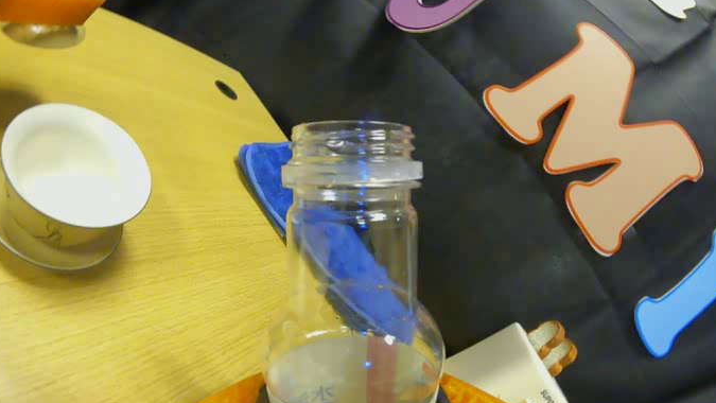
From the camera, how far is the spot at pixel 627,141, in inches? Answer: Its depth is about 16.9 in.
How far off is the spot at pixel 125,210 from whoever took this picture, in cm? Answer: 15.5 cm from the camera.
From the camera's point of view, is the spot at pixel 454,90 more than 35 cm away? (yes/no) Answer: yes
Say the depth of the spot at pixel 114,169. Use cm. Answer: It's about 16.4 cm away.
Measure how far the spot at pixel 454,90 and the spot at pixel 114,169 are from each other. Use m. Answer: Straight line: 0.531 m.
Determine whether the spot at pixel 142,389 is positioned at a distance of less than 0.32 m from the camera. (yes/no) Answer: yes
